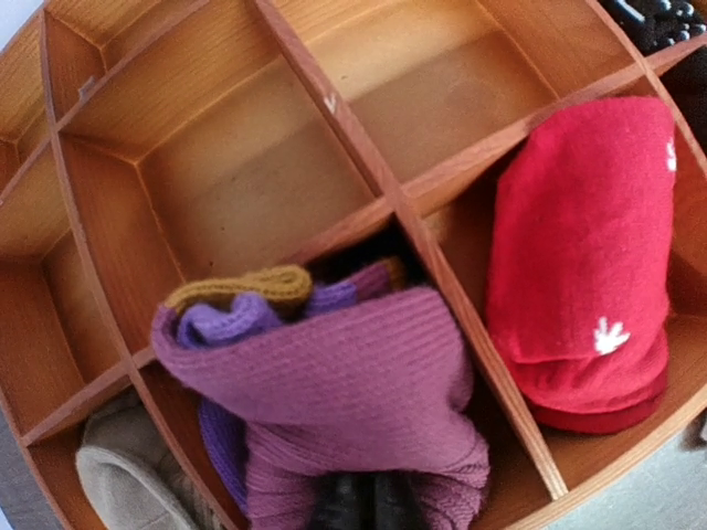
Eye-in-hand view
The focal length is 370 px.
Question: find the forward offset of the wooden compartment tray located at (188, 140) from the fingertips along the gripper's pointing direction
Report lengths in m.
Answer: 0.079 metres.

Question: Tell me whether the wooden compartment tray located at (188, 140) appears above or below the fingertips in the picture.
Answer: Above.

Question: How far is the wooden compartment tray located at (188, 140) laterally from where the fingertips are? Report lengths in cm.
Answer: Left 7.3 centimetres.

